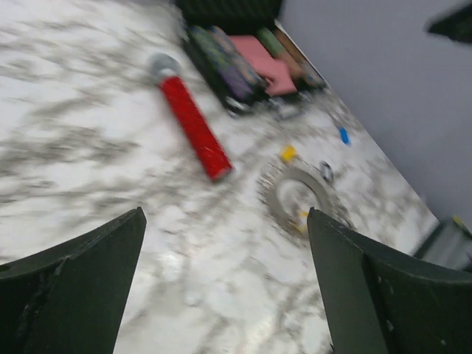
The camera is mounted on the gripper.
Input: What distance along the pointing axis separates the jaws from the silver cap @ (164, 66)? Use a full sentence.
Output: Counting only the direction the gripper points, the silver cap @ (164, 66) is ahead of the jaw tips by 13.9 in.
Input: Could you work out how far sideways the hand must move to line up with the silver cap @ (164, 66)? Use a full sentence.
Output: To be in line with the silver cap @ (164, 66), the fingertips should slide 4.3 in left.
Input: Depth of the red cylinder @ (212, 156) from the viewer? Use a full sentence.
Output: The red cylinder @ (212, 156) has a depth from the camera of 16.6 in.
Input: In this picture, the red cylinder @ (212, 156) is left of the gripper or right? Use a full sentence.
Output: Measured against the claw, the red cylinder @ (212, 156) lies left.
